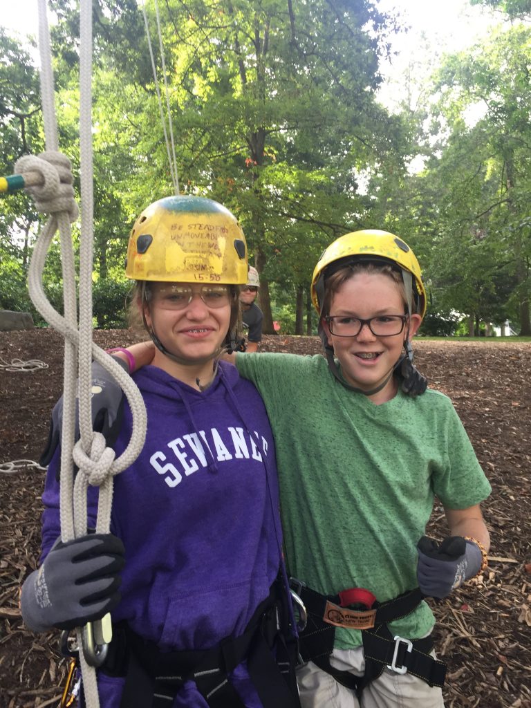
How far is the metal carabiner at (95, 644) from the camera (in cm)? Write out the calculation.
Opposite edges: (96, 620), (99, 667)
True size: about 4.7 cm
Apparent size = sqrt((99 - 96)^2 + (667 - 620)^2) = 47 px
Focal length: about 550 px
Distance = focal length * true size / apparent size = 550 * 4.7 / 47 = 55.0 cm
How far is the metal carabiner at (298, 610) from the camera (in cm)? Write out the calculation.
Opposite edges: (292, 589), (299, 632)
True size: about 6.1 cm
Apparent size = sqrt((299 - 292)^2 + (632 - 589)^2) = 44 px
Distance = focal length * true size / apparent size = 550 * 6.1 / 44 = 76.2 cm
